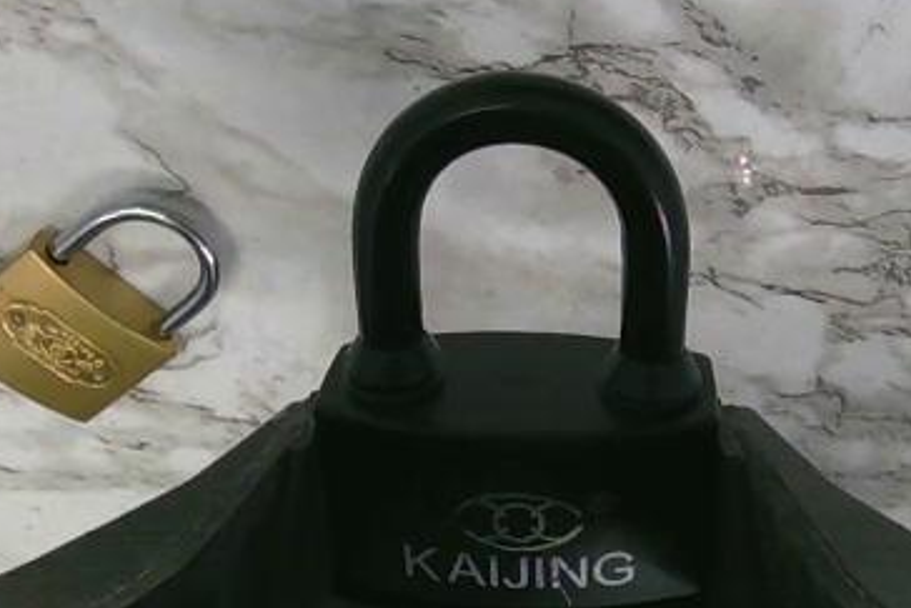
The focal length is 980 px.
Real-world size check: the small brass padlock at (51, 326) or the black padlock at (519, 479), which is smaller?
The small brass padlock
The small brass padlock at (51, 326) is the destination. Which way should the black padlock at (519, 479) be pushed: left or right?
Left
which direction in depth does the small brass padlock at (51, 326) travel to get to the black padlock at (519, 479): farther from the camera or closer to it?
Closer
